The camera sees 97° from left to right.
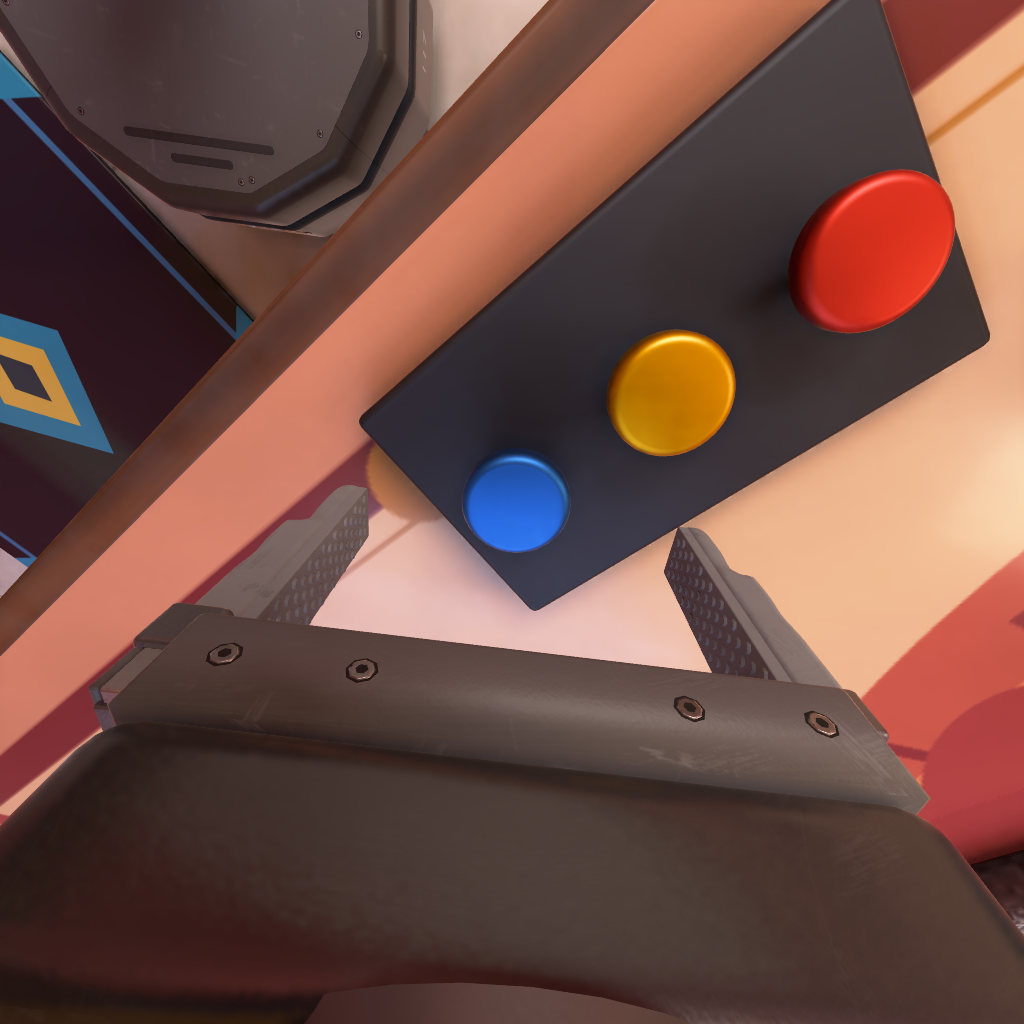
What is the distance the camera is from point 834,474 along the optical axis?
21.5cm

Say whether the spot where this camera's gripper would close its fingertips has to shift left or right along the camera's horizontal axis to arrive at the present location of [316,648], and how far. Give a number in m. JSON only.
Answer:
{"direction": "left", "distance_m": 0.034}

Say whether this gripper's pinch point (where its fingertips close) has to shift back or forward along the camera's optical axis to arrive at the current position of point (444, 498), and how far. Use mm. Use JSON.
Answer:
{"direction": "forward", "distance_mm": 44}

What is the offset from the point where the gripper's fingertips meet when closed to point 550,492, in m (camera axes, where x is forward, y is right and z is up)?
(0.010, 0.012, 0.014)

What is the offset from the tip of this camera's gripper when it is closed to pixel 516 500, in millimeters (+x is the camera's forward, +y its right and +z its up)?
(12, -1, 11)

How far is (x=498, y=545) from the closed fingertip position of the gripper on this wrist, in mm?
24

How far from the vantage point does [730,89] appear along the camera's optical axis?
5.65 inches

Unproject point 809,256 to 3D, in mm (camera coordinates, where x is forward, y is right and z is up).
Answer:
(137, 91, 78)

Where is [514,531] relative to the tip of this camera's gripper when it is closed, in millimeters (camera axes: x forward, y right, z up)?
(18, -2, -1)

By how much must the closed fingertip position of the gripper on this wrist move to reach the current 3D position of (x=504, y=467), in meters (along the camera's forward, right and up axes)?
(0.006, -0.006, 0.024)

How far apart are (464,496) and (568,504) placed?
41 mm

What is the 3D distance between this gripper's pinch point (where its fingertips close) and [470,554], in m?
0.085

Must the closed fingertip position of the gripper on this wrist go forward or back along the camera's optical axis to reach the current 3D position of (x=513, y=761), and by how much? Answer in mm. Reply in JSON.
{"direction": "back", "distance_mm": 104}

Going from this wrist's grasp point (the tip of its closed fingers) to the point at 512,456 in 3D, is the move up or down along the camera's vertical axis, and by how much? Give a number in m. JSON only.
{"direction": "up", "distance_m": 0.028}

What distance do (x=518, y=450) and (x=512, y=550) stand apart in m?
0.042

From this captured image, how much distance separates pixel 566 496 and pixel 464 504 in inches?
1.59

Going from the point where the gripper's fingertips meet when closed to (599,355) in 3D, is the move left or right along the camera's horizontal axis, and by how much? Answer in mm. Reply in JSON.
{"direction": "right", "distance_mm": 32}

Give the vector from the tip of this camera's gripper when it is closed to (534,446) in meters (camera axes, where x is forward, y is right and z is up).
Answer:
(0.031, 0.007, 0.035)

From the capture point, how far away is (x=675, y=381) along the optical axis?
0.504 ft

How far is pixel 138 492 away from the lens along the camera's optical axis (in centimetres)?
23.6
